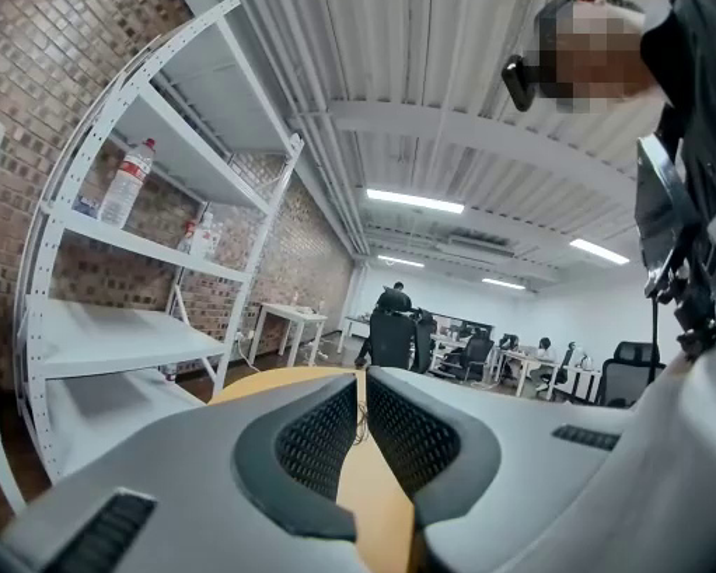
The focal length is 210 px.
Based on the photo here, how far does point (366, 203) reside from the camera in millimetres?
3467

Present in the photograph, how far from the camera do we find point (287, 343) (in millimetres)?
3116

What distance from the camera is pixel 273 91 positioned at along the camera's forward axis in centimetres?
136.8

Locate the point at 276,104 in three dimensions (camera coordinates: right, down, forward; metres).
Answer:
(-0.753, -1.648, 1.469)

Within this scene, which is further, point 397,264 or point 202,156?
point 397,264

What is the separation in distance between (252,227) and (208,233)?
1142mm

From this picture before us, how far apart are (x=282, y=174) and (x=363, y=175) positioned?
2.06 m

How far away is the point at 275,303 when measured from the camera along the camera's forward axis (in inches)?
101.43

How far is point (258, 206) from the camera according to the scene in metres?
1.02

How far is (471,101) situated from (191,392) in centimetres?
342.5

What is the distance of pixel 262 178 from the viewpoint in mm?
1730

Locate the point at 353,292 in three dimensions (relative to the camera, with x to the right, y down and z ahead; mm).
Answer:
(-97, 132, 4896)

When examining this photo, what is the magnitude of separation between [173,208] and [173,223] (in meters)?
0.10

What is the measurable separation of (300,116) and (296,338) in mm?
2175

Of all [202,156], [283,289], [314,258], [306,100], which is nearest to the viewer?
[202,156]

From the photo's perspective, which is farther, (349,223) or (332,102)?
(349,223)

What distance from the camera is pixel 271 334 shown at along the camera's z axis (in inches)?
102.02

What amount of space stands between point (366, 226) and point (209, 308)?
3603 mm

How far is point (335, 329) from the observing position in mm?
5105

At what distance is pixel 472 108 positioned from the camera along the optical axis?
4.495 ft

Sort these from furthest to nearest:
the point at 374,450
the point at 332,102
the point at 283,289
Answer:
the point at 283,289 → the point at 332,102 → the point at 374,450

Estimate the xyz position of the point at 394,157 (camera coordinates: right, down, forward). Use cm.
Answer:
(45.3, -160.5, 233.9)
